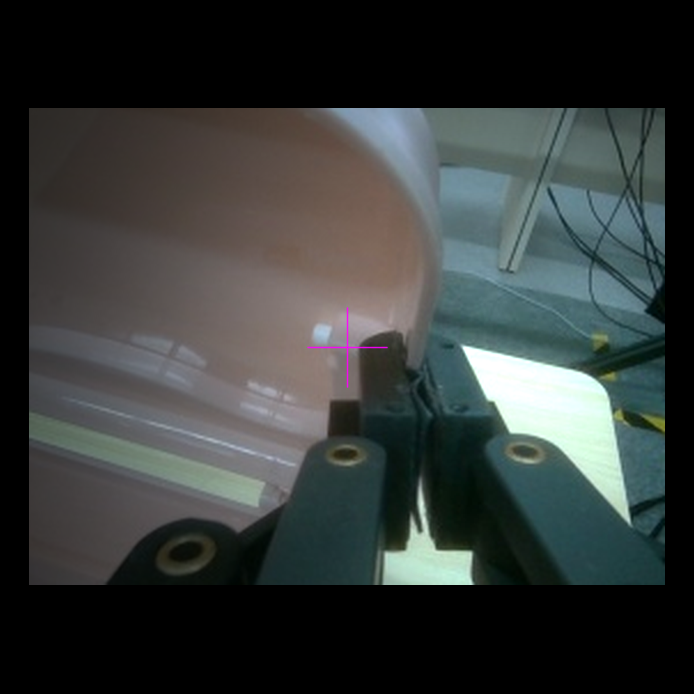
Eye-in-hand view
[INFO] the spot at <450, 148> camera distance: 143.3cm.
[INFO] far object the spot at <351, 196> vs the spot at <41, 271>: The spot at <41, 271>.
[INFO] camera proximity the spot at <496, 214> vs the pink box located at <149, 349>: The pink box located at <149, 349>.
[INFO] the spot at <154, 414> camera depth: 19.1cm.
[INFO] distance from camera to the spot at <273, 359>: 17.8cm.
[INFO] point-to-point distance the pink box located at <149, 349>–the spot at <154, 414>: 2.5cm.
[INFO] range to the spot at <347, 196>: 13.8cm.
